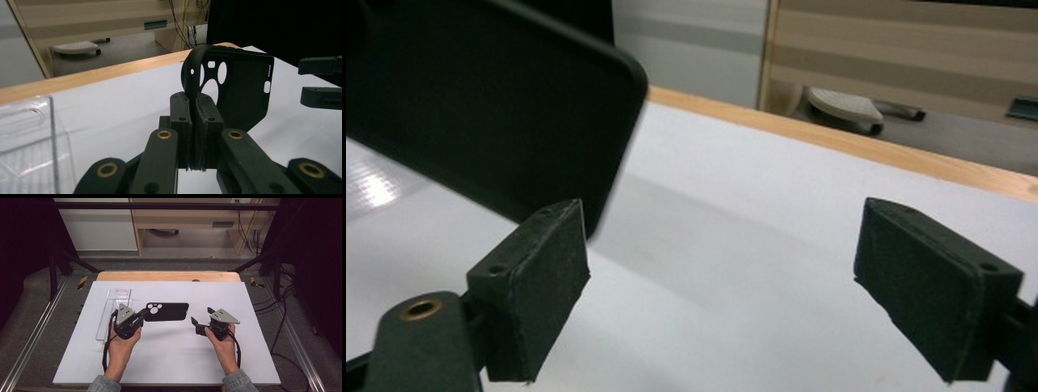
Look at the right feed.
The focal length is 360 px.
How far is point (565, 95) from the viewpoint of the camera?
119mm

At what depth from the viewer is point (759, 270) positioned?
230mm

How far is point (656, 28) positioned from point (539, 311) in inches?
65.70

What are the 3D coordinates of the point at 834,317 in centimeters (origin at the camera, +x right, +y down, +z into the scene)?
(8.2, 7.0, 20.2)

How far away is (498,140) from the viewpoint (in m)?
0.127

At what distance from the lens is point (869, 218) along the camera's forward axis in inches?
3.57

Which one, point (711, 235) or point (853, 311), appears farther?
point (711, 235)

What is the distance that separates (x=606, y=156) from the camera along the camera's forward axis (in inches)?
4.96

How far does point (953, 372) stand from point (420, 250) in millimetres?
299

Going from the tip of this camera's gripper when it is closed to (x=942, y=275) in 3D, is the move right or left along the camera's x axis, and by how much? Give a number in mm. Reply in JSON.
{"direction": "right", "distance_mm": 40}

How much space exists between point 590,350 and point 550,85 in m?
0.137

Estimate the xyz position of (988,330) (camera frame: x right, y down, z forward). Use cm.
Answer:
(5.4, 2.4, 6.4)

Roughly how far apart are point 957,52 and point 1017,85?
0.619ft

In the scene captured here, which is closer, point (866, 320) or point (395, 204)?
point (866, 320)

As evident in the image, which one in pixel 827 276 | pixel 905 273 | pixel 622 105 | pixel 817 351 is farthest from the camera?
pixel 827 276

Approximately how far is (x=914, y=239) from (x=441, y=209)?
323 mm

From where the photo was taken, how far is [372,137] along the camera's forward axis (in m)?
0.140

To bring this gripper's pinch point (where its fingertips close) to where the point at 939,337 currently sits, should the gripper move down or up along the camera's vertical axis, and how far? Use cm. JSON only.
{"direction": "down", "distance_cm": 2.2}

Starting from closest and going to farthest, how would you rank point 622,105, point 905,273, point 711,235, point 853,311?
point 905,273 → point 622,105 → point 853,311 → point 711,235

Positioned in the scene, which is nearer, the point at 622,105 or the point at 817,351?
the point at 622,105

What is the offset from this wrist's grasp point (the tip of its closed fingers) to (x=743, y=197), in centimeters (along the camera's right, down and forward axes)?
(3.4, -0.6, 18.3)

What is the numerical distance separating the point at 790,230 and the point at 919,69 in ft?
3.928

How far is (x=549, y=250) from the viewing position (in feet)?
0.249

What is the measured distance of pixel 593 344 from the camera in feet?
0.622

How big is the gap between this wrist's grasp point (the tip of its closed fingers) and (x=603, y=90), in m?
0.056

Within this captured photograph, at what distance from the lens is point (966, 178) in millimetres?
351

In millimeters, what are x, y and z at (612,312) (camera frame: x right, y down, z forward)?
(-45, 68, 205)
